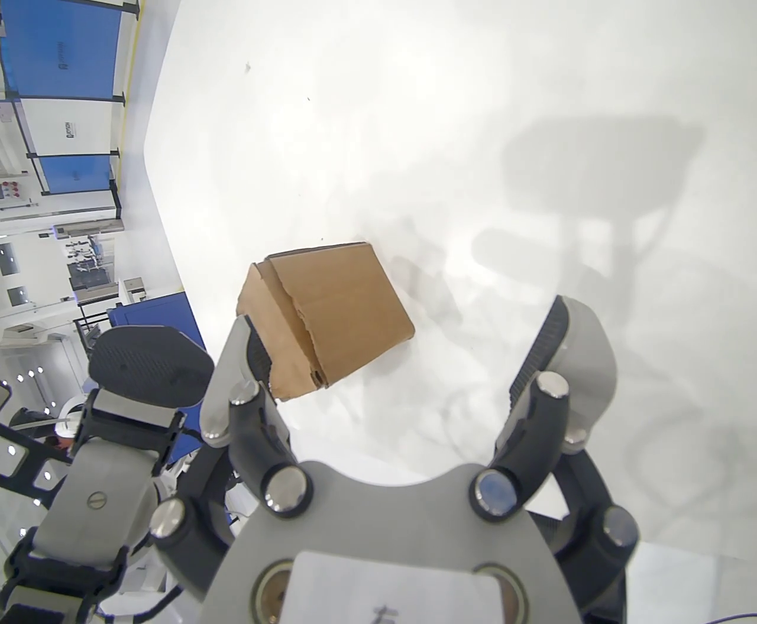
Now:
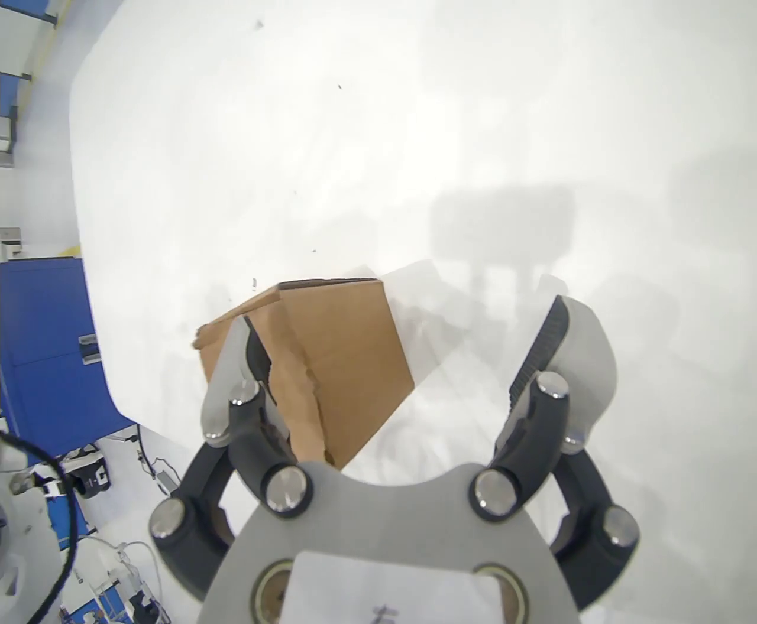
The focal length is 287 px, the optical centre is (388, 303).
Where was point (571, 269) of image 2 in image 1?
[507, 200]
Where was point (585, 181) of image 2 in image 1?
[500, 116]
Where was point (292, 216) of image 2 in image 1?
[301, 216]
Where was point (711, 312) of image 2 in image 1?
[646, 207]
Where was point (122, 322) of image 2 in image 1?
[216, 331]
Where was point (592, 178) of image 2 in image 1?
[505, 110]
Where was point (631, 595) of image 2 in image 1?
[646, 522]
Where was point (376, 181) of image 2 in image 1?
[348, 169]
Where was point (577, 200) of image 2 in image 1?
[497, 135]
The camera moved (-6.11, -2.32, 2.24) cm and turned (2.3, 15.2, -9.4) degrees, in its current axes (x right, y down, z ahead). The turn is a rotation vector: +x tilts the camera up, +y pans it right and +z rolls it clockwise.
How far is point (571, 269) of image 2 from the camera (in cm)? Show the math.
Match in image 1: (507, 200)
Lens distortion: small
Corrected for the turn = (507, 200) rotated by (-2.3, -15.2, 9.4) degrees = (437, 233)
Shift in x = 437 - 571 = -134 px
Pixels from centre = 437 - 388 = 49 px
Depth = (focal length × move right - pixels from centre × move ahead) / shift = (287 × (-6.11) - 49 × 2.24) / (-134) = (-1753.57 - 109.76) / (-134) = -1863.33 / (-134) = 13.9 cm
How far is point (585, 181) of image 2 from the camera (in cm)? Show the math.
Match in image 1: (500, 116)
Lens distortion: small
Corrected for the turn = (500, 116) rotated by (-2.3, -15.2, 9.4) degrees = (442, 158)
Shift in x = 442 - 585 = -143 px
Pixels from centre = 442 - 388 = 54 px
Depth = (focal length × move right - pixels from centre × move ahead) / shift = (287 × (-6.11) - 54 × 2.24) / (-143) = (-1753.57 - 120.96) / (-143) = -1874.53 / (-143) = 13.1 cm
